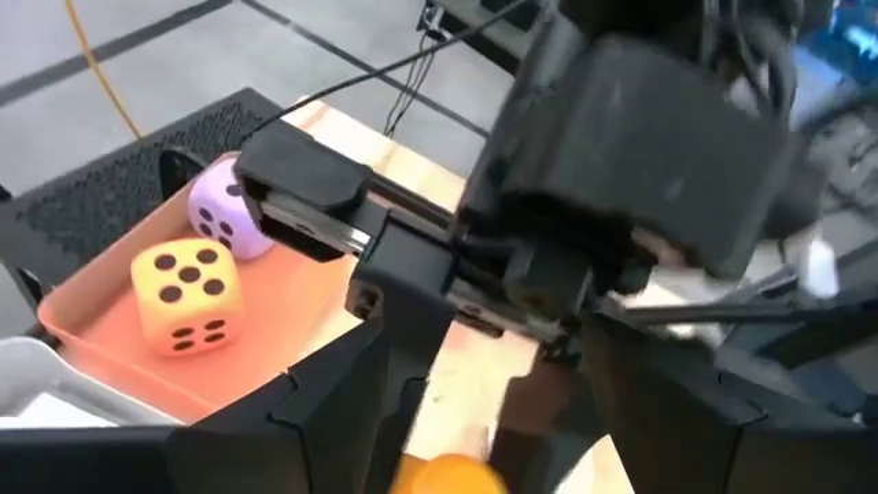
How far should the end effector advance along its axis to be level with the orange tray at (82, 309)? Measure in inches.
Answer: Approximately 9.5in
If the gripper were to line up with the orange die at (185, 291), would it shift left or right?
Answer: Left
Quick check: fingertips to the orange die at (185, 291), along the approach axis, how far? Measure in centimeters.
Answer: Approximately 23.8cm
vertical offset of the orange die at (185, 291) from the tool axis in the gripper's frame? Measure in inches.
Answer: 4.0in down
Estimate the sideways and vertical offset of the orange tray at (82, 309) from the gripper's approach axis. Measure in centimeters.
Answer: 32.1cm to the left / 12.0cm down
